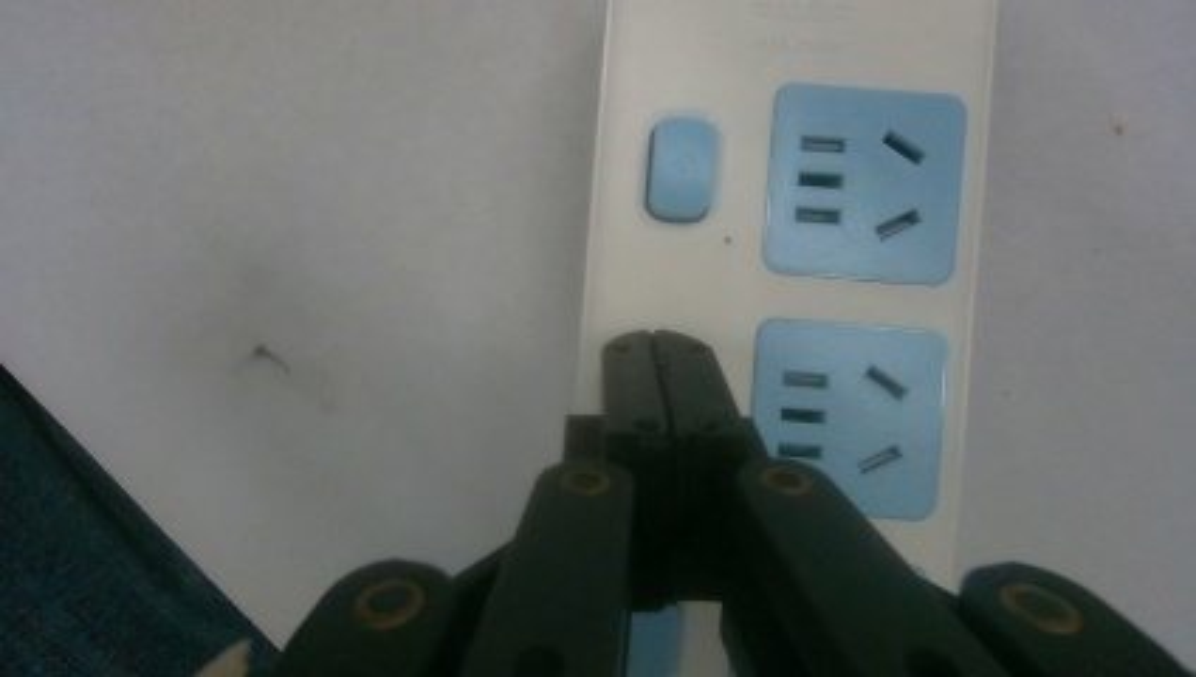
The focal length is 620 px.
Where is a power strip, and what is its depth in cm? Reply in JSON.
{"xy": [791, 184], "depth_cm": 10.9}
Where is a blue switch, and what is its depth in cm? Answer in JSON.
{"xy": [678, 170], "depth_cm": 10.8}
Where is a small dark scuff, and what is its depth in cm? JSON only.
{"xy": [263, 356], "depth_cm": 14.1}
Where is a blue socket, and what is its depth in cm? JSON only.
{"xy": [850, 416], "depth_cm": 10.8}
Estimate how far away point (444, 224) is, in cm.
13.9
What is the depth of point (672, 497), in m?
0.076
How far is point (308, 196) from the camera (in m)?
0.140
